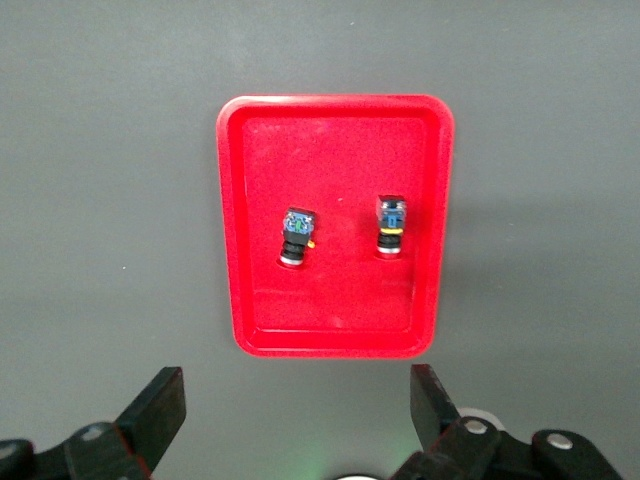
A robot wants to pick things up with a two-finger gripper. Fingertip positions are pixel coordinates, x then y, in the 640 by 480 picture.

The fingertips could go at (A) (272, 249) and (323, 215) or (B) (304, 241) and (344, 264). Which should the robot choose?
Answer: A

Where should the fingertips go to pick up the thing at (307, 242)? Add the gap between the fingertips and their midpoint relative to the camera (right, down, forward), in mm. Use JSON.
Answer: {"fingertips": [[275, 238], [322, 242]], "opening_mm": 60, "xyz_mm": [-31, -5, 493]}

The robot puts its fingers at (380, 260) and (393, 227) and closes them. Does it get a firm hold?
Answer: No

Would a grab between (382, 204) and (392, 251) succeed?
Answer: No

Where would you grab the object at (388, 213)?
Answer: [[368, 226], [407, 226]]

